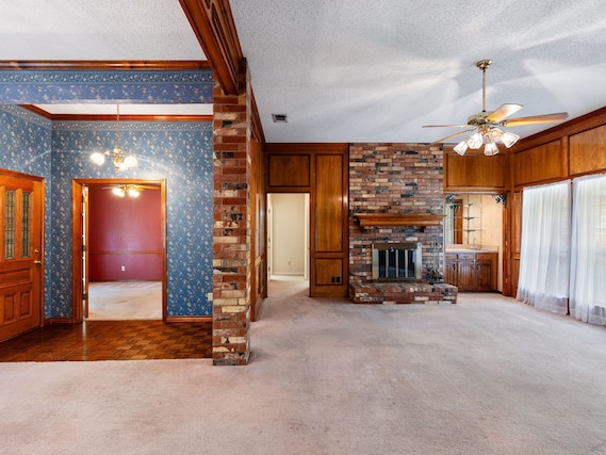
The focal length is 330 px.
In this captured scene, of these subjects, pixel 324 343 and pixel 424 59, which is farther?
pixel 324 343

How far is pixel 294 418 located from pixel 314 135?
4.46m

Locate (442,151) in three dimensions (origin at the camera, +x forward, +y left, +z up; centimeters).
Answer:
(605, -260, 141)

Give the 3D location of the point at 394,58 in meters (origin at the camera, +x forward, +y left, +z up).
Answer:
(2.95, -0.83, 1.54)

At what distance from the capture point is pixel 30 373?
2866 mm

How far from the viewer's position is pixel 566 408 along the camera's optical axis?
2265 millimetres

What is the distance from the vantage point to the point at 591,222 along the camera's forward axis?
443 centimetres

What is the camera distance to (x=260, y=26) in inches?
98.5

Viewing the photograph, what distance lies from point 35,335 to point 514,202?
7.60 m

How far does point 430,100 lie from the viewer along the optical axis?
3945 millimetres

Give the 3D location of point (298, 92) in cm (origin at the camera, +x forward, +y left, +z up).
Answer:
(372, 5, 154)

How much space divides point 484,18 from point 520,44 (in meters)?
0.59

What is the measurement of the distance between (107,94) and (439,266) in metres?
5.59

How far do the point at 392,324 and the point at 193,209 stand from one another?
10.2ft

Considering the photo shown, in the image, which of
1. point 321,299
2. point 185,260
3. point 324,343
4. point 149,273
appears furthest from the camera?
point 149,273

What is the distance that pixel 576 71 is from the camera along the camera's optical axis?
322 cm

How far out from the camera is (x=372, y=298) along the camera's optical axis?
544 cm

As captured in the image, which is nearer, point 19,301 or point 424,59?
point 424,59

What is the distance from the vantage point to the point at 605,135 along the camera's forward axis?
4.24 metres

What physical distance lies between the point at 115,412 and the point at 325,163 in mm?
4886

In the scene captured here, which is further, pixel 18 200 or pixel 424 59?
pixel 18 200

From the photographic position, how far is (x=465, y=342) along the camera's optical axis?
140 inches

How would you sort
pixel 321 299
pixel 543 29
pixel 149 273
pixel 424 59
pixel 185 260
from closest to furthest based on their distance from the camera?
pixel 543 29
pixel 424 59
pixel 185 260
pixel 321 299
pixel 149 273
